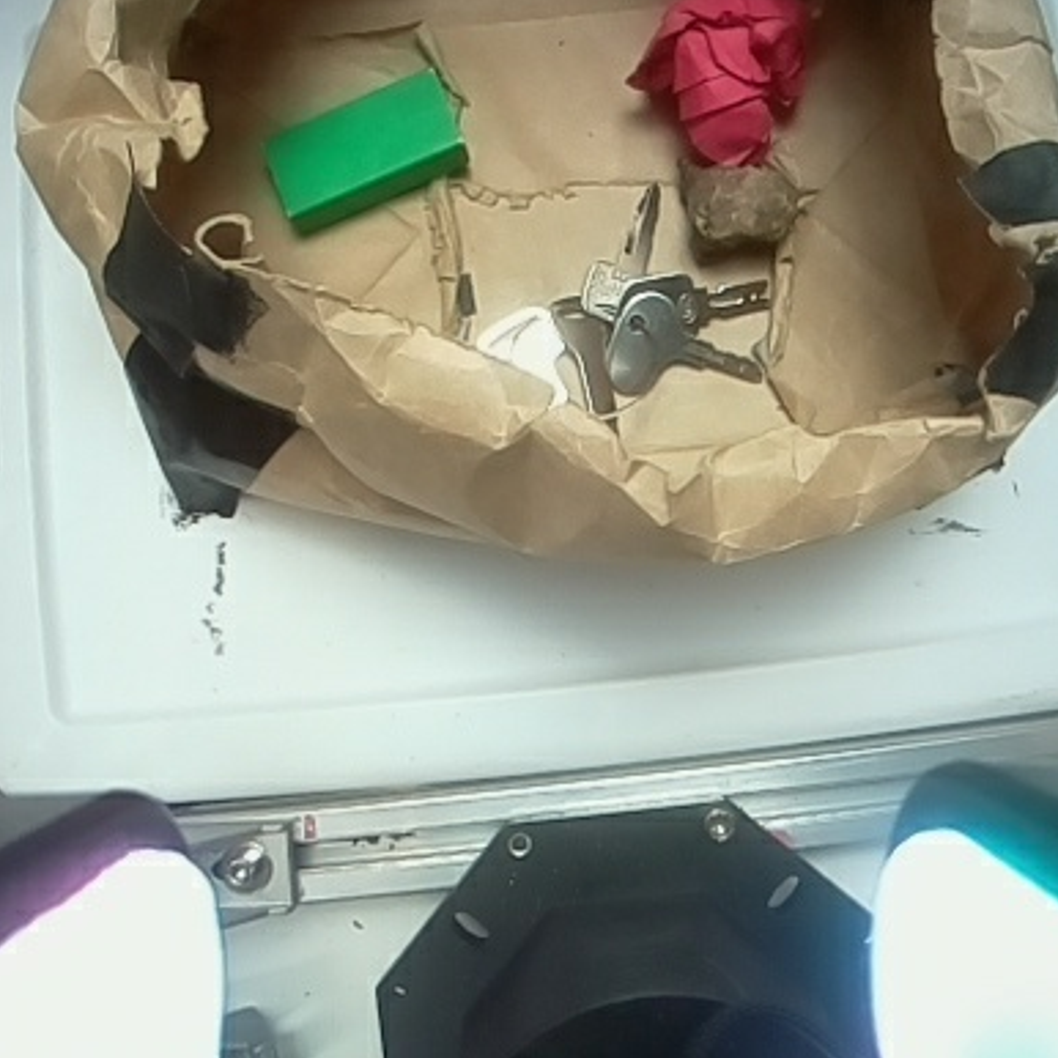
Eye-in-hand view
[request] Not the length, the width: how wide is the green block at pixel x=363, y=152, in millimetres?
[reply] 33 mm.
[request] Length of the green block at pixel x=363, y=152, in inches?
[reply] 2.4 in.
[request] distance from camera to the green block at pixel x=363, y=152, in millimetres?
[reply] 288 mm.
